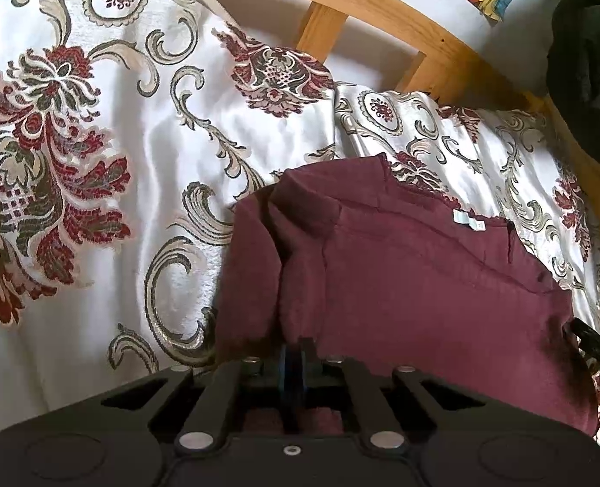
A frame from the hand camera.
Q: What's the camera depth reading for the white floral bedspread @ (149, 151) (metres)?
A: 0.204
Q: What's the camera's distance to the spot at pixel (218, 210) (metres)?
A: 0.212
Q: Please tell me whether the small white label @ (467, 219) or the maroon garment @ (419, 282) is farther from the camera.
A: small white label
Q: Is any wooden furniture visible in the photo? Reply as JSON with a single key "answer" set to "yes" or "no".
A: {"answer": "yes"}
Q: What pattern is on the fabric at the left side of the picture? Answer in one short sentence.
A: It has dark red flowers and curling scrolls on a pale background.
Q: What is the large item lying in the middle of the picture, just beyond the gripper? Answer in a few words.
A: a maroon garment
